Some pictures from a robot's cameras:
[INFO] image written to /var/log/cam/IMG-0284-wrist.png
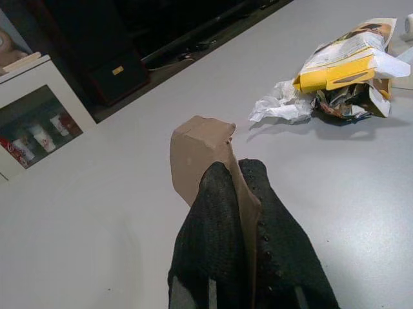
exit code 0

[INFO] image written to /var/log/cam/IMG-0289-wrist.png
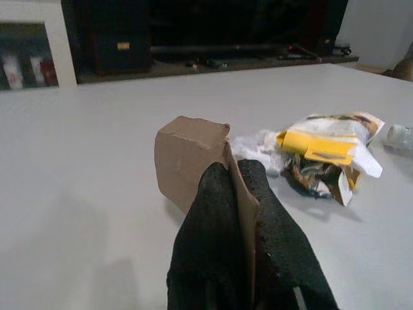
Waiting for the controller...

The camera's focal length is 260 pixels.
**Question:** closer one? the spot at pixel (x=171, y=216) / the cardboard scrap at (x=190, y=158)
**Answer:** the cardboard scrap at (x=190, y=158)

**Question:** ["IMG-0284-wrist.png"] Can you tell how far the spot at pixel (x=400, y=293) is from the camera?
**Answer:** 0.145 m from the camera.

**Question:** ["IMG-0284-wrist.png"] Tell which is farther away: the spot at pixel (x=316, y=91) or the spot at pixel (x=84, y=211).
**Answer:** I'd go with the spot at pixel (x=84, y=211).

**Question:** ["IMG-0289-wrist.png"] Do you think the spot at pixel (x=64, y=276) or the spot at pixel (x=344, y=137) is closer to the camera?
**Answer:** It looks like the spot at pixel (x=64, y=276) is nearer.

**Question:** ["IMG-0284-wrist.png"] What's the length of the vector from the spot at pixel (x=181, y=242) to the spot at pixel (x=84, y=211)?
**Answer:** They're about 0.316 m apart.

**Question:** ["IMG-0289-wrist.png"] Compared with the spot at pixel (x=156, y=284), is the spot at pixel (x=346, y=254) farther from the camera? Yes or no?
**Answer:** yes

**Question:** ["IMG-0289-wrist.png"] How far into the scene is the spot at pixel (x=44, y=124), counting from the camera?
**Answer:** Estimated at 0.400 m.

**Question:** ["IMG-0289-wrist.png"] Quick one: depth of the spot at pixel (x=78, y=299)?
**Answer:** 0.169 m.

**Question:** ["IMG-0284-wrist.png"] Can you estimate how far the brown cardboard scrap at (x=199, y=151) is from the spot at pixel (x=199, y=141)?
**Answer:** Somewhere around 0.004 m.

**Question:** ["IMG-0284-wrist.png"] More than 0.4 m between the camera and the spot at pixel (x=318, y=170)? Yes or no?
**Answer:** no

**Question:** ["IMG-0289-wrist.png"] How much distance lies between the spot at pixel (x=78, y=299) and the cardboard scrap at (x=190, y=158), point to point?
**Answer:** Somewhere around 0.124 m.

